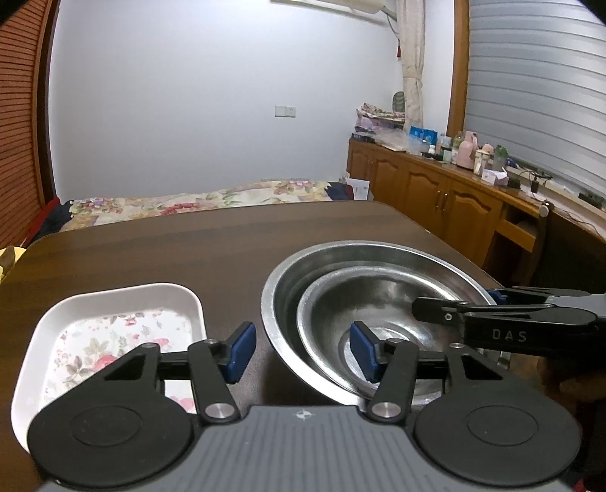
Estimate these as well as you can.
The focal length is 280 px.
The distance from the camera to the spot at 520,218 exceeds that to the spot at 168,332 by 869 mm.
The distance from the camera to the spot at 377,207 exceeds that to the spot at 372,407 by 462 mm.
The distance from the camera to the spot at 262,119 exceeds that to the spot at 477,98 by 515 mm.
The distance between the camera and the spot at 400,135 comes out to 1837 mm.
